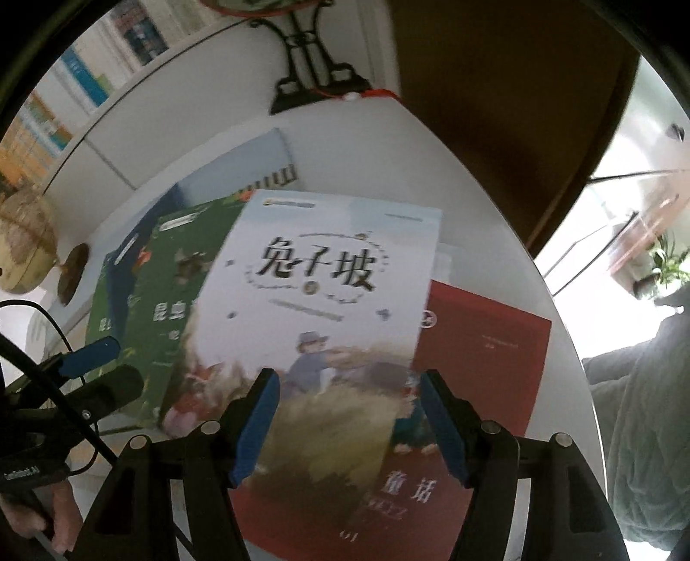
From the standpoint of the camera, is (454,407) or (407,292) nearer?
(454,407)

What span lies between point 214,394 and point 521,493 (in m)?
0.221

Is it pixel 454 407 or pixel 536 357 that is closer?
pixel 454 407

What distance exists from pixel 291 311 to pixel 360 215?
8.7cm

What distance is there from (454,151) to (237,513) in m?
0.387

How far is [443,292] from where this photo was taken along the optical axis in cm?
16.8

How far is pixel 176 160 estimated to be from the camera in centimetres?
36.4

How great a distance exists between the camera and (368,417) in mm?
134

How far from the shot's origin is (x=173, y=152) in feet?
1.169

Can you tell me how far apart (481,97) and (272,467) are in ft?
1.091

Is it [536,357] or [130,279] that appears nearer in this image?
[536,357]

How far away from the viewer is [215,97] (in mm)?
307

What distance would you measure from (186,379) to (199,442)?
0.125 meters

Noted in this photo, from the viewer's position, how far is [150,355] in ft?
0.595

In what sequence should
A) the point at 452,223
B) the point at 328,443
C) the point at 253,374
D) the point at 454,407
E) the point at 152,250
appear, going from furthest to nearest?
1. the point at 152,250
2. the point at 452,223
3. the point at 253,374
4. the point at 328,443
5. the point at 454,407

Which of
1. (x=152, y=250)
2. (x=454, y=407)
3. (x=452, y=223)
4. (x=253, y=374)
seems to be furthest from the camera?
(x=152, y=250)

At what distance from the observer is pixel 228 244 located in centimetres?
20.5

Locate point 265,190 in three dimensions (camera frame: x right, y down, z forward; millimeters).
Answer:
(-72, -82, 226)

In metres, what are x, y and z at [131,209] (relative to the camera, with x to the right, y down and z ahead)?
(-0.368, -0.134, 0.340)

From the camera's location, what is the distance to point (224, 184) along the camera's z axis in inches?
10.98

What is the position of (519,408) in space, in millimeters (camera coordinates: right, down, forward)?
(109, 78, 126)

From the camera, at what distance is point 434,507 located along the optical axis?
0.109 metres

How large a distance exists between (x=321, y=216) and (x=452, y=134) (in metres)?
0.186
